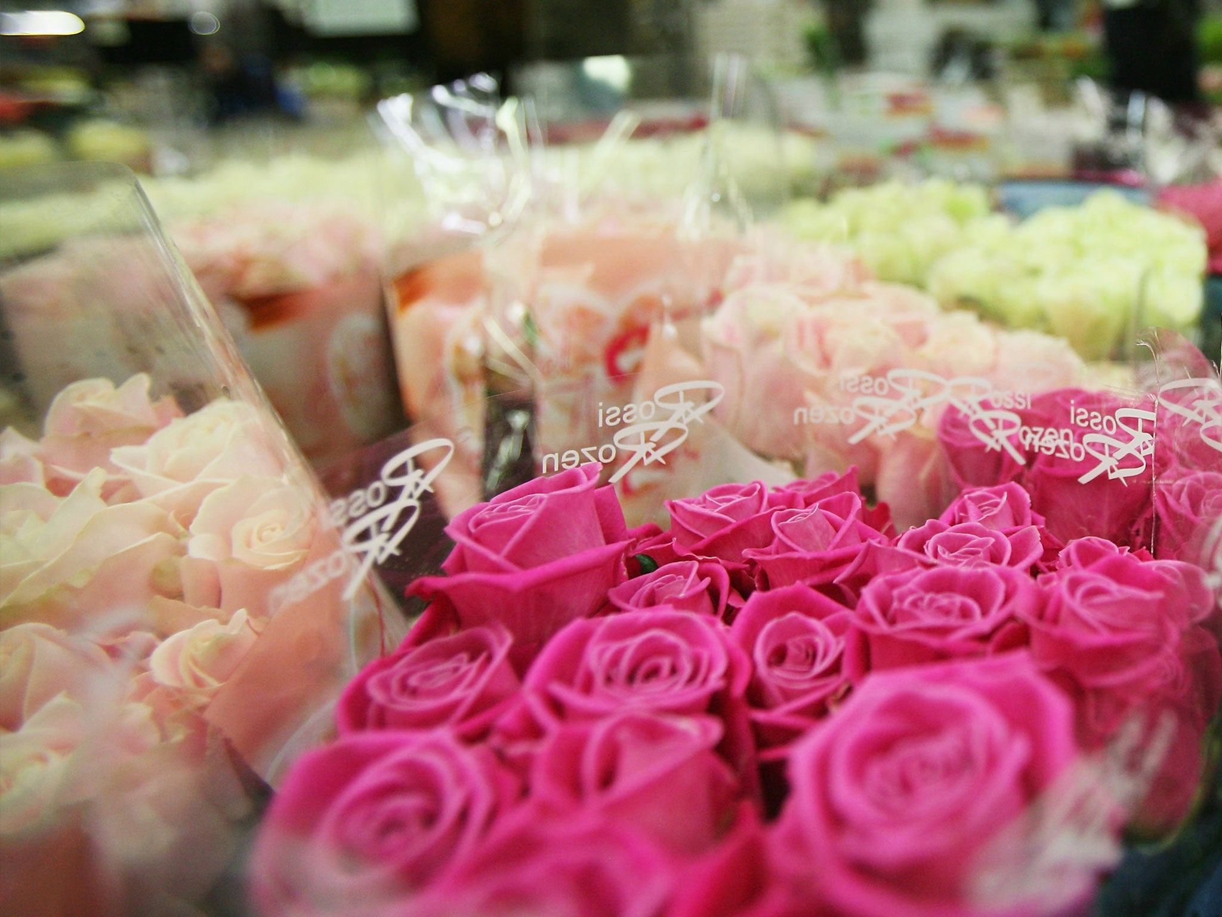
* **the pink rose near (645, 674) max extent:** 1.9 in.
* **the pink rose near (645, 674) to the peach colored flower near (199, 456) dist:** 6.5 in.
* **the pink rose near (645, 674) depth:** 10.3 in.
